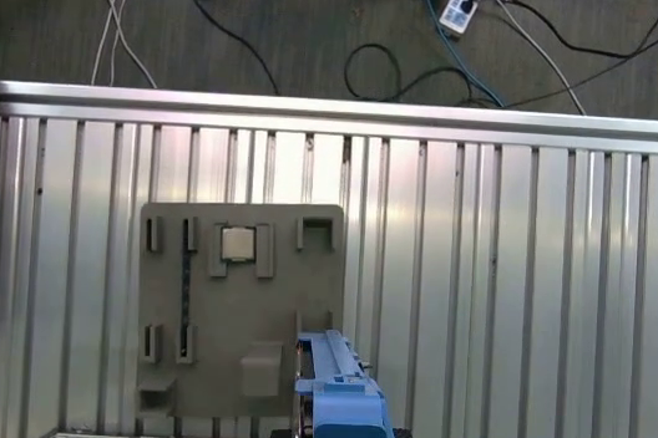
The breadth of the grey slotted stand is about 20.8 centimetres.
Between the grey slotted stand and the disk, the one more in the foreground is the disk.
